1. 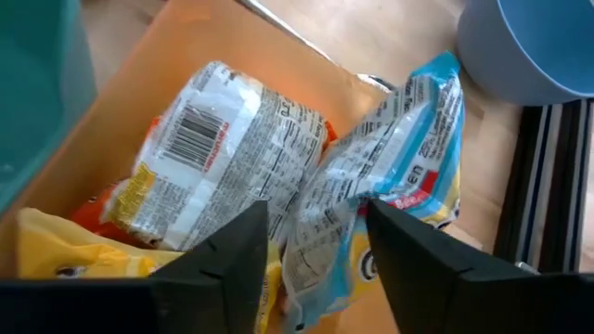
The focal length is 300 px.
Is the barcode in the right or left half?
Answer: left
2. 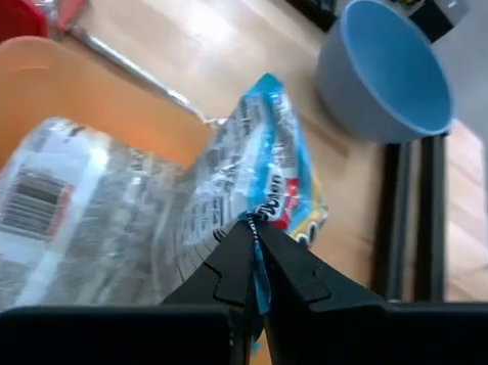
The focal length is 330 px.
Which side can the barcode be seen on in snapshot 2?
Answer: left
